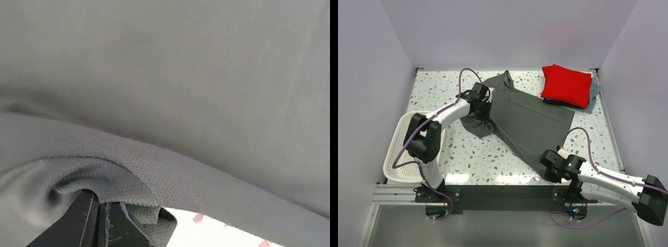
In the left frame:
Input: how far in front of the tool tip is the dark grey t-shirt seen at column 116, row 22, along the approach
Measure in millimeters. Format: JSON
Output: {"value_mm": 80}
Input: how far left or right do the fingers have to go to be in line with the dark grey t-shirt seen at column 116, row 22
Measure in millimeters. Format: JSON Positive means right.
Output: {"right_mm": 6}
